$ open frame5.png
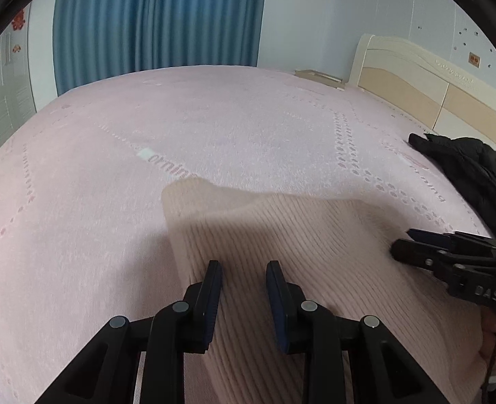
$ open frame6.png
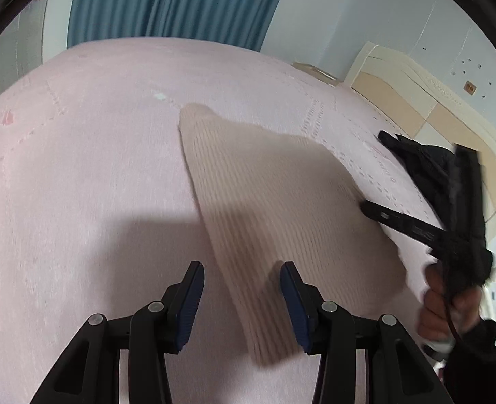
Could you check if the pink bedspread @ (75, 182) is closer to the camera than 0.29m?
yes
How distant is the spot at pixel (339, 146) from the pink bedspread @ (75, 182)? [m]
0.522m
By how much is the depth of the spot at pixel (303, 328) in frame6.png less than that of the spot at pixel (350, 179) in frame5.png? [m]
0.236m
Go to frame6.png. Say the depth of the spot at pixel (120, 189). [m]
0.199m
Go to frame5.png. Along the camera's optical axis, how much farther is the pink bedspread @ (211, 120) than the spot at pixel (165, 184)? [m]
0.161m
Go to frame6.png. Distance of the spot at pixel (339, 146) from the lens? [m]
0.468m
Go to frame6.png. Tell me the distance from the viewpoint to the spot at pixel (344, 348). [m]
0.049m
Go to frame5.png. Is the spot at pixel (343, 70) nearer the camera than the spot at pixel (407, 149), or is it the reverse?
the spot at pixel (407, 149)
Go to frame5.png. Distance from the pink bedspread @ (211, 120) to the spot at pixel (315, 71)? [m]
1.638m
